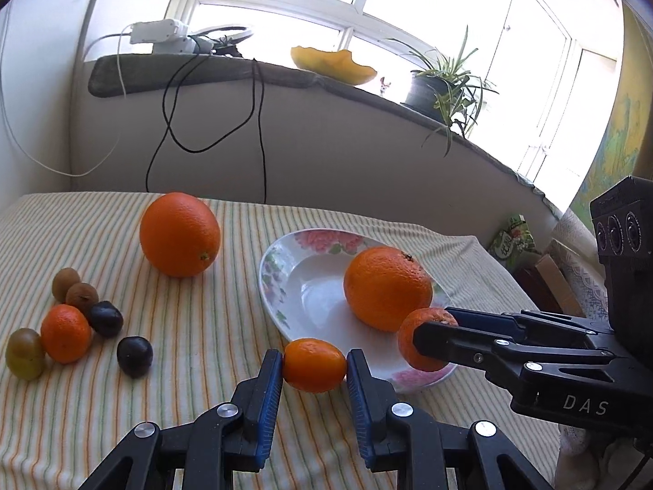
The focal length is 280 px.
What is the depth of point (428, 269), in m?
0.345
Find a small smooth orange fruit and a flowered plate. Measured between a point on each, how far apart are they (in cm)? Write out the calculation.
Small smooth orange fruit: pixel (314, 365), depth ~ 10.2 cm
Flowered plate: pixel (293, 275), depth ~ 22.6 cm
Offset in the image plane ~ 4.2 cm
Depth offset = 22.6 - 10.2 = 12.4 cm
Straight-line distance = sqrt(offset in the image plane**2 + depth offset**2) = sqrt(4.2**2 + 12.4**2) = 13.1 cm
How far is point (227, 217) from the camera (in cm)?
29.6
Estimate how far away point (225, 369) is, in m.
0.162
